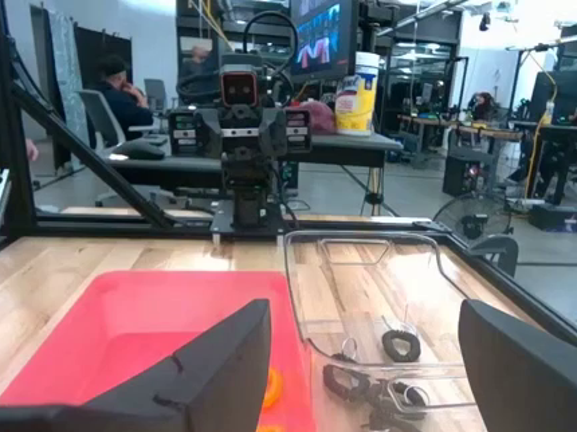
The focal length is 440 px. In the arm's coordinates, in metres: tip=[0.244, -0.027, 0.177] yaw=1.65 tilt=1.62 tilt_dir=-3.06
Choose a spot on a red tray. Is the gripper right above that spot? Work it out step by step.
Red tray: pixel (138, 314)
Going straight down, the gripper lands: below the picture
Gap right in the picture ≈ -0.190 m
Gap up in the picture ≈ 0.301 m
Picture right, in the arm's axes = (cos(yaw), sin(yaw)) = (cos(1.65), sin(1.65)) = (-0.079, 0.997)
Picture up, in the arm's axes = (-sin(yaw), cos(yaw)) = (-0.997, -0.079)
Move = gap right · picture right + gap up · picture up = -0.190 · (-0.079, 0.997) + 0.301 · (-0.997, -0.079) = (-0.285, -0.213) m
Target = tip + move = (0.244, -0.027) + (-0.285, -0.213) = (-0.041, -0.240) m
Distance to move = √((-0.285)² + (-0.213)²) = 0.356 m
Lined up (within 0.02 m)? 0.356 ≥ 0.02, so no
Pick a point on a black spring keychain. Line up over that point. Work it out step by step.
Black spring keychain: pixel (392, 336)
Going straight down, the gripper lands: below the picture
Gap right in the picture ≈ 0.079 m
Gap up in the picture ≈ 0.330 m
Picture right, in the arm's axes = (cos(yaw), sin(yaw)) = (cos(1.65), sin(1.65)) = (-0.079, 0.997)
Picture up, in the arm's axes = (-sin(yaw), cos(yaw)) = (-0.997, -0.079)
Move = gap right · picture right + gap up · picture up = 0.079 · (-0.079, 0.997) + 0.330 · (-0.997, -0.079) = (-0.335, 0.053) m
Target = tip + move = (0.244, -0.027) + (-0.335, 0.053) = (-0.091, 0.026) m
Distance to move = √((-0.335)² + 0.053²) = 0.339 m
Lined up already (within 0.02 m)? 0.339 ≥ 0.02, so no
